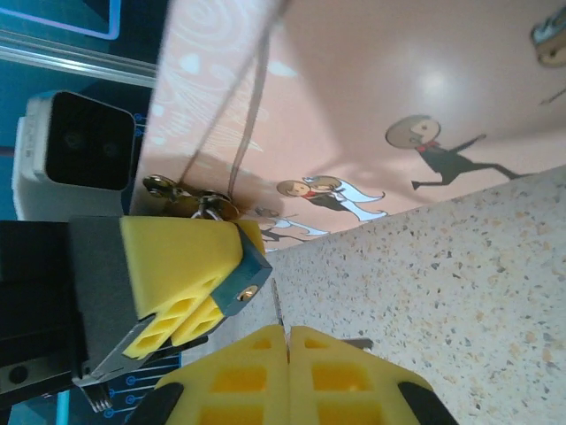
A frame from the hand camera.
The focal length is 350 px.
### Let me know the depth of the padlock at (x=242, y=276).
[1] 1.2 centimeters
[2] 2.6 centimeters
[3] 11.5 centimeters
[4] 5.4 centimeters
[3]

### What's the camera's distance to the pink box at (x=371, y=88)?
[1] 6.3 centimeters
[2] 4.1 centimeters
[1]

### Roughly how far is the pink box at (x=371, y=88) from the padlock at (x=242, y=276) in the actual scene?
[1] 4.5 centimeters
[2] 20.0 centimeters
[3] 7.4 centimeters
[4] 12.2 centimeters
[3]

### Is the surface at (x=325, y=82) nearer to the camera than the surface at (x=59, y=84), or the other way round?
[1] the surface at (x=325, y=82)
[2] the surface at (x=59, y=84)
[1]

### How far off is the surface at (x=28, y=201) from the surface at (x=167, y=183)?
[1] 4.0 centimeters
[2] 7.9 centimeters
[3] 2.0 centimeters
[4] 15.8 centimeters
[2]

### I need to know if the surface at (x=248, y=282) is closer than 8 centimeters to the camera.
[1] No
[2] Yes
[1]

### Checking: how far is the surface at (x=120, y=295) from my camera right now?
[1] 7.4 centimeters
[2] 17.1 centimeters
[3] 11.2 centimeters
[3]

